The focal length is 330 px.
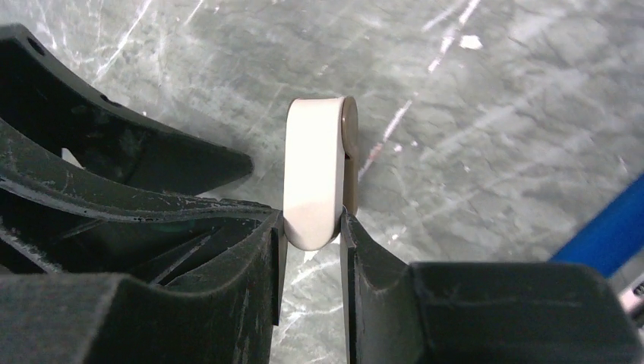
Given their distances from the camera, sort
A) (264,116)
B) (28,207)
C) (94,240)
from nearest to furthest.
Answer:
(28,207), (94,240), (264,116)

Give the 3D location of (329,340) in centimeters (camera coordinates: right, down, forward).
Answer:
(0.1, 10.5, 21.6)

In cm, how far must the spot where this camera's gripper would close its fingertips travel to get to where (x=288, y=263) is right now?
7.7

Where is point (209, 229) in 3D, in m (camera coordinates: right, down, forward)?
(-0.052, 0.022, 0.144)

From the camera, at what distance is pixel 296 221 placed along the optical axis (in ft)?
0.435

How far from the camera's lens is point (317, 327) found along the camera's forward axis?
0.217 m

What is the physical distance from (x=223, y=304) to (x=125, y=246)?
80 mm

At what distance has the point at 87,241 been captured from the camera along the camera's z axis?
116mm

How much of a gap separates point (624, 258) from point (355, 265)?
0.129 meters

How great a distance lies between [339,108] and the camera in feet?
0.435

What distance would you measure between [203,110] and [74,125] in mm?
77

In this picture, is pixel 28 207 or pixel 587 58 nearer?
pixel 28 207

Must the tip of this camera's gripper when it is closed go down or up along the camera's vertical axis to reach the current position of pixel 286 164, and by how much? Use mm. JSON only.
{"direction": "up", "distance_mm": 25}

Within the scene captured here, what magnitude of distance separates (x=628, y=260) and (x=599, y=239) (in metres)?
0.013

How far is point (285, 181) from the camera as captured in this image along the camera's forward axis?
0.134 m

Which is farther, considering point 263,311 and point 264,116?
point 264,116

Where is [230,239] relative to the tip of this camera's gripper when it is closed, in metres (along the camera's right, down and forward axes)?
(-0.040, 0.009, 0.004)

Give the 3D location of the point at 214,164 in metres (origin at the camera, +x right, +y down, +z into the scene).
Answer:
(-0.065, -0.009, 0.188)

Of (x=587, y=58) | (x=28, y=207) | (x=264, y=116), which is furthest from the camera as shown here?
(x=264, y=116)

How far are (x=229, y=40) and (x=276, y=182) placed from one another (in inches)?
3.50

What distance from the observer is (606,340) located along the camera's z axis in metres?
0.030

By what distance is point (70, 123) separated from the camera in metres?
0.143

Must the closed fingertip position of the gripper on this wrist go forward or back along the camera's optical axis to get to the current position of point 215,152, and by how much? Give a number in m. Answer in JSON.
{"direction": "forward", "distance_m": 0.035}

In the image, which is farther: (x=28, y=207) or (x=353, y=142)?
(x=353, y=142)

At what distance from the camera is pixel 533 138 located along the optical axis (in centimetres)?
15.4

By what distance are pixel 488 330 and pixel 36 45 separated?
0.604 ft

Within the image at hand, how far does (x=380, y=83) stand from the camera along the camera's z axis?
0.172 meters
